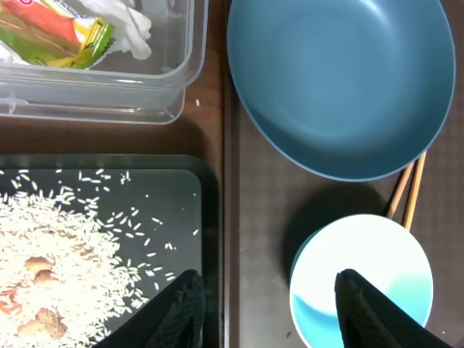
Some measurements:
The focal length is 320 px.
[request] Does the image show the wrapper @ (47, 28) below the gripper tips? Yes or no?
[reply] No.
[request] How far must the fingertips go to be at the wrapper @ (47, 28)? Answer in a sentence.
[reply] The wrapper @ (47, 28) lies roughly 0.188 metres from the fingertips.
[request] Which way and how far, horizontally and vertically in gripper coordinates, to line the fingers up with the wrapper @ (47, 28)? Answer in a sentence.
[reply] The sideways and vertical offset from the gripper's axis to the wrapper @ (47, 28) is 0.124 metres left and 0.069 metres up.
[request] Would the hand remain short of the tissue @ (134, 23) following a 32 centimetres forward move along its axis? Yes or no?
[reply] No.
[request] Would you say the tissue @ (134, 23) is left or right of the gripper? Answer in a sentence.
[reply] To center on the tissue @ (134, 23), the arm must translate left.
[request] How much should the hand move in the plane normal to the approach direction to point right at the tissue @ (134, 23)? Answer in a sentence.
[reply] The in-plane displacement from the gripper axis to the tissue @ (134, 23) amounts to 0.086 metres left and 0.071 metres up.
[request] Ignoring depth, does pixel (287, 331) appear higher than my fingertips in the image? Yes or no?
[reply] No.
